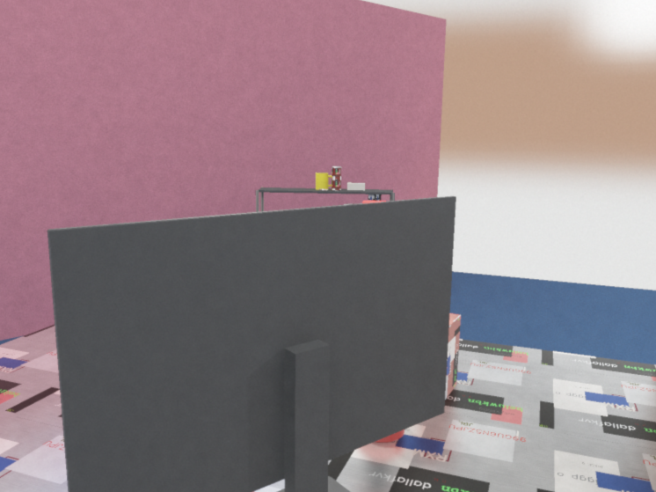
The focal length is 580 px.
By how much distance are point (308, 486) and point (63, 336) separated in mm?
387

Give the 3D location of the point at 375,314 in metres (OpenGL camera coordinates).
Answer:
(0.069, -0.099, -0.846)

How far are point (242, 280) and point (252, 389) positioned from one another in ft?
0.47

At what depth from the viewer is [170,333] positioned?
652mm

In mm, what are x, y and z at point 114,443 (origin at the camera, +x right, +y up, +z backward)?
(-231, -214, -632)

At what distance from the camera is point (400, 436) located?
107.3cm

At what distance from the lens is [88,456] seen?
2.023 feet

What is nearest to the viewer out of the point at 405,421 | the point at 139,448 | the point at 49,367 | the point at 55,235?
the point at 55,235

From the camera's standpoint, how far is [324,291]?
780mm

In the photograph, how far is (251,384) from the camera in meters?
0.73

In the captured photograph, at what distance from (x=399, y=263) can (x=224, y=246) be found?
0.954 ft

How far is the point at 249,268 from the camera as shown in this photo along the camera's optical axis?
70.2 centimetres

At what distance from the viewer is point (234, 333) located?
0.70 m

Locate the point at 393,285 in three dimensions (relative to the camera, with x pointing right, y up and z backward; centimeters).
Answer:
(9.6, -5.8, -85.8)

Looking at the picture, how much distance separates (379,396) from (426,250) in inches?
9.12

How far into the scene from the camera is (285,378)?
75.7cm

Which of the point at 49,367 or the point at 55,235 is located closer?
the point at 55,235

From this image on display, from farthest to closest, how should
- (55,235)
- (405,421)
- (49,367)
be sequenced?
1. (49,367)
2. (405,421)
3. (55,235)

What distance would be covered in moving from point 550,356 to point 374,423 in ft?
2.57

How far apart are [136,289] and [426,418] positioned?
55.0cm

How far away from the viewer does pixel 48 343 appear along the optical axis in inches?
60.22

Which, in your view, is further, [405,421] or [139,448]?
[405,421]
